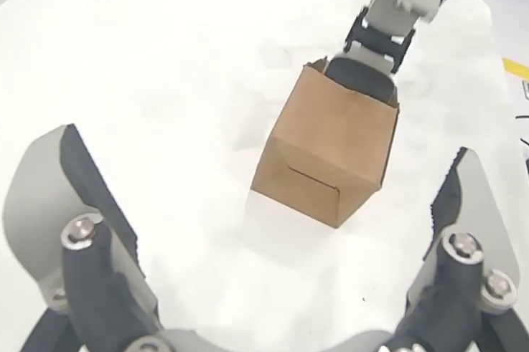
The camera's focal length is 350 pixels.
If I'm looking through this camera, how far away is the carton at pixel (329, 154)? about 23.1 centimetres
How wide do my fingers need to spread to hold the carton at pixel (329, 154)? about 8.1 centimetres
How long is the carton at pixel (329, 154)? about 13.6 centimetres
